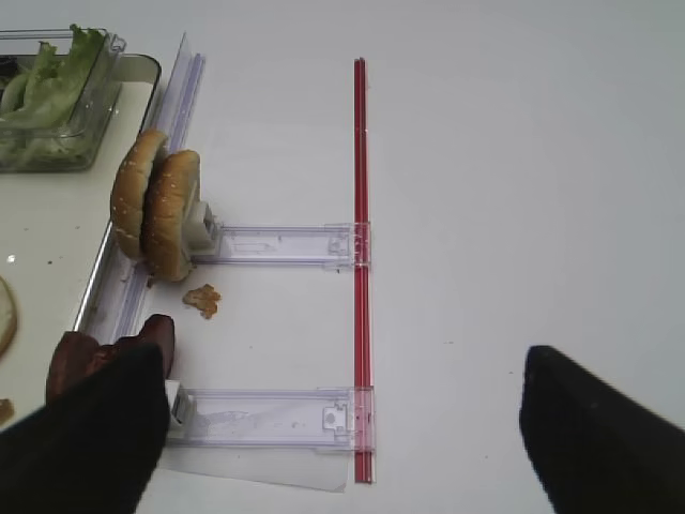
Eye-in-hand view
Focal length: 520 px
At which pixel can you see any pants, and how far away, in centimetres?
No pants in view, so I can't say.
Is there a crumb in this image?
Yes
